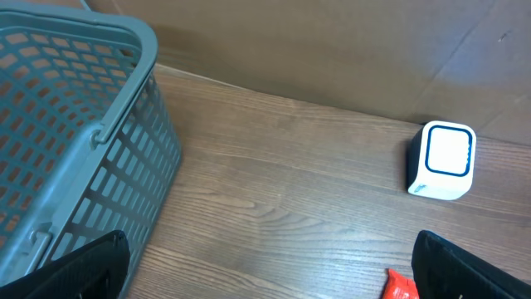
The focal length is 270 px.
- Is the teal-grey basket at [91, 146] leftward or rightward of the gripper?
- Left, I think.
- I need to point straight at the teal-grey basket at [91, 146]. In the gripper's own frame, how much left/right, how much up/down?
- It's 18.1 cm left and 4.6 cm down in the gripper's frame.
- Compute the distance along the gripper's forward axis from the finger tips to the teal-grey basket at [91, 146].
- Still 17.8 cm.
